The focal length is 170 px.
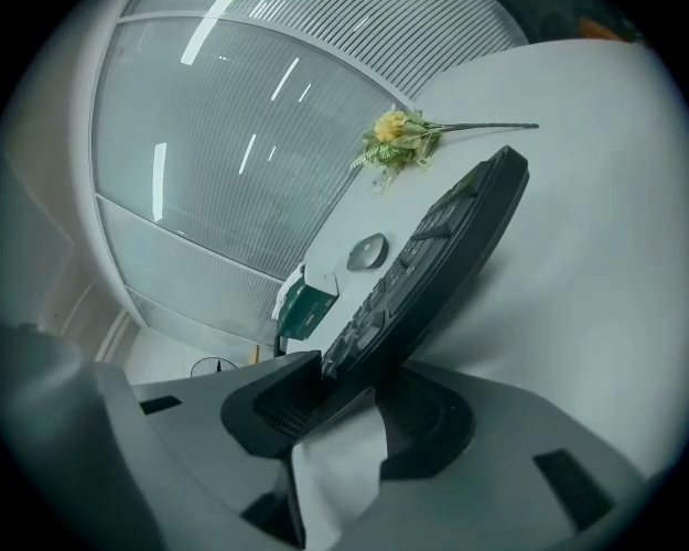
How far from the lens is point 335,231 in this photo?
0.505 metres

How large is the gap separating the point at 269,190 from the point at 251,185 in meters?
0.080

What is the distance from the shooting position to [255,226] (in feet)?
2.396

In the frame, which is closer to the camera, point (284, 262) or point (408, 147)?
point (408, 147)

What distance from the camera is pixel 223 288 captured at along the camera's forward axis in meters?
1.008

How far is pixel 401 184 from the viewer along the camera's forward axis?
0.270m

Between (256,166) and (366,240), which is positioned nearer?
(366,240)

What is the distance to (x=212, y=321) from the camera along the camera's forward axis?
1307 millimetres

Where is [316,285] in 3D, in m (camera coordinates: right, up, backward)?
(-0.049, -0.019, -0.294)

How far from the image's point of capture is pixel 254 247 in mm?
810

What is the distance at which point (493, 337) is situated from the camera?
0.091 m

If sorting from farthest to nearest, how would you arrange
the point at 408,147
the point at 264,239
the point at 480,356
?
the point at 264,239, the point at 408,147, the point at 480,356

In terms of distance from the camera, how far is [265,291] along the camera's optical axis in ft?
3.418

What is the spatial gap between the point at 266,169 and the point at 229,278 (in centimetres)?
72.5

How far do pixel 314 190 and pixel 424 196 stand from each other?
551mm

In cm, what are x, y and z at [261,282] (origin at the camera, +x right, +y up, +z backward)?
(-52.0, -4.6, -98.6)

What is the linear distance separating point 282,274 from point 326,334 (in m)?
0.744

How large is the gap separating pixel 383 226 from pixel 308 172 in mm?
497

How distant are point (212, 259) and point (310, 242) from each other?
621mm

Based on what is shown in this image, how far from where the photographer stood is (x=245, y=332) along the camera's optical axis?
1438 millimetres

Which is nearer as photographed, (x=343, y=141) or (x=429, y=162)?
(x=429, y=162)

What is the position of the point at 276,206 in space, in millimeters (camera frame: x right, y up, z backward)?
(-303, 305, -676)

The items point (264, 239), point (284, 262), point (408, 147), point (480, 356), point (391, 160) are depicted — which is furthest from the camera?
point (284, 262)
